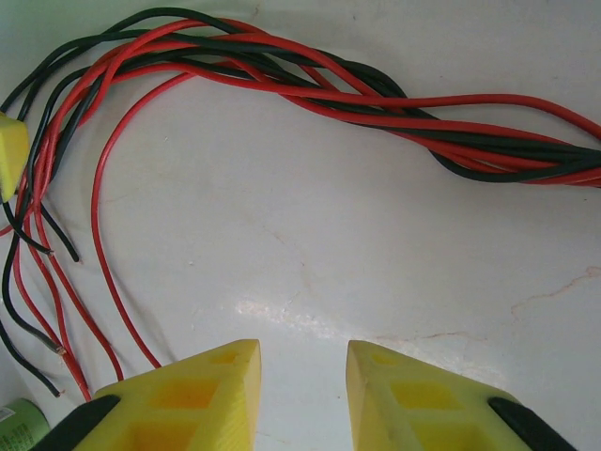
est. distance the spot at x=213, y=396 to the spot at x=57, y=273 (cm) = 21.1
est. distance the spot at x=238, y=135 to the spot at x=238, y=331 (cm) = 9.6
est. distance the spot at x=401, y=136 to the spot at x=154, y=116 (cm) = 12.2
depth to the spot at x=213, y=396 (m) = 0.065
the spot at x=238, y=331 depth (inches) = 7.4
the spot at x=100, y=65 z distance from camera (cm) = 17.9
